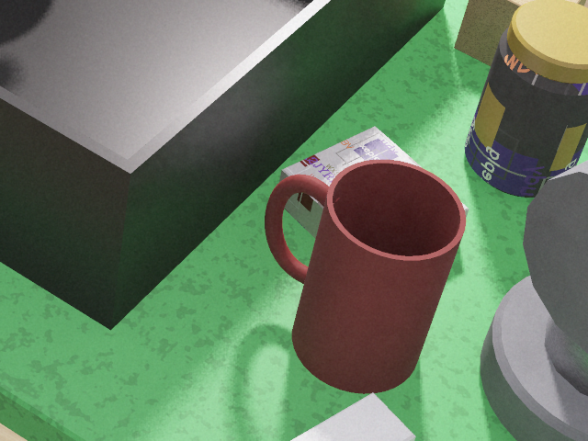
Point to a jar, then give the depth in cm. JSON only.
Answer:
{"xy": [533, 100], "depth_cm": 89.2}

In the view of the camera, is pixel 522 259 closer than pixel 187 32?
Yes

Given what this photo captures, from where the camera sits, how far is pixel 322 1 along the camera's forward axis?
861 mm

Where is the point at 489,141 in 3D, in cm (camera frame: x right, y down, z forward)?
(12.2, -5.0, 93.0)

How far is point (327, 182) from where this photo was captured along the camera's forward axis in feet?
2.923

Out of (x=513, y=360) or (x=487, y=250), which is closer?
(x=513, y=360)

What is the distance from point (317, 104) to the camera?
36.93 inches

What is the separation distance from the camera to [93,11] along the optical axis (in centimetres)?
100.6

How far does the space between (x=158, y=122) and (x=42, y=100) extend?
2.90 inches

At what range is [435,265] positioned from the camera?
0.752m

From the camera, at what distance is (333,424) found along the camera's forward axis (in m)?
0.733

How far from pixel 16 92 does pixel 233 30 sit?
164mm

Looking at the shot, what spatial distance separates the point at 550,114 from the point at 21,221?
1.054 ft

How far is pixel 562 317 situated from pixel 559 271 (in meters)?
0.026

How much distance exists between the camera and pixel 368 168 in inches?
31.07

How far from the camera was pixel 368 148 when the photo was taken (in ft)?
3.014

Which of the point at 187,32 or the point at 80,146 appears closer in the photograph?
the point at 80,146

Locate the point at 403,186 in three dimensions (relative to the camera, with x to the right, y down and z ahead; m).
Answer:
(0.059, -0.018, 0.801)
